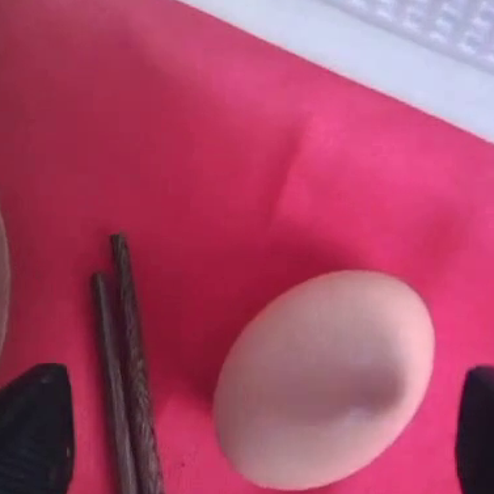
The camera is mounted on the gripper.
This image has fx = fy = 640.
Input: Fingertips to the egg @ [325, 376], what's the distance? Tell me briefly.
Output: The egg @ [325, 376] is located 25 mm from the end effector's fingertips.
